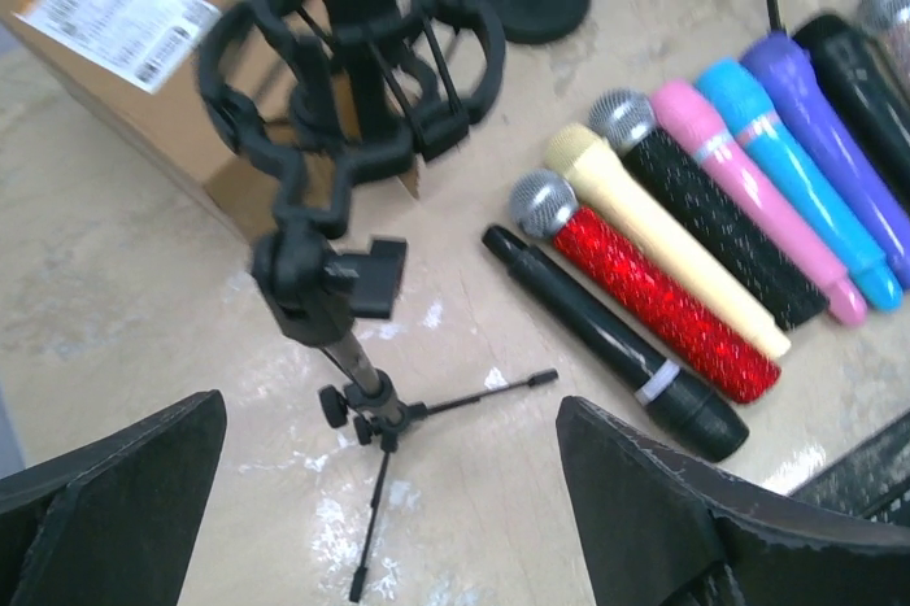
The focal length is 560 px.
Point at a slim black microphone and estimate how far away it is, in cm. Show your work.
Pixel: (660, 162)
Edge pixels: (603, 96), (804, 320)
Size in pixels = √((804 − 603)² + (320 − 96)²) = 301 px
True size ≈ 22.6 cm
Distance = focal length × true size ÷ size in pixels = 560 × 22.6 ÷ 301 = 42.0 cm
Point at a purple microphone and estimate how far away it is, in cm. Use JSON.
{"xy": [775, 59], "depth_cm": 45.1}
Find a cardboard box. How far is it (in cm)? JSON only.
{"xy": [87, 39], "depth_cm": 37.6}
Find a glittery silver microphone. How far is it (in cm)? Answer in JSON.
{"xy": [909, 52], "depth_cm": 46.2}
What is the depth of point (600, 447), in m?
0.114
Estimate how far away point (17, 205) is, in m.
0.490
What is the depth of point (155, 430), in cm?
10.9
